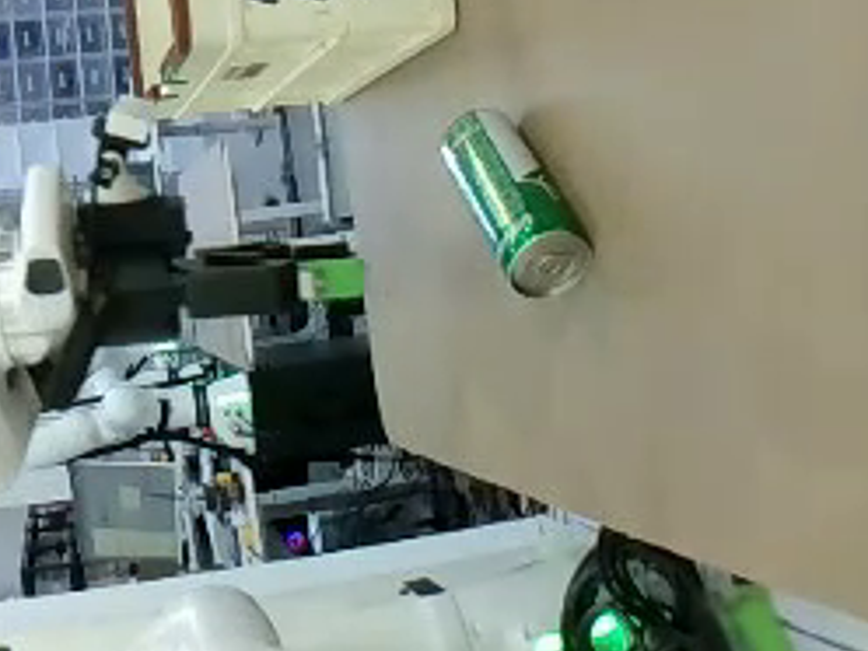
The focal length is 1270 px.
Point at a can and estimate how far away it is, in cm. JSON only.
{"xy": [512, 208], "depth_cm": 73.5}
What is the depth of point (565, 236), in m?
0.725
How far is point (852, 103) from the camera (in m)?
0.477
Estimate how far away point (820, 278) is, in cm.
51.3
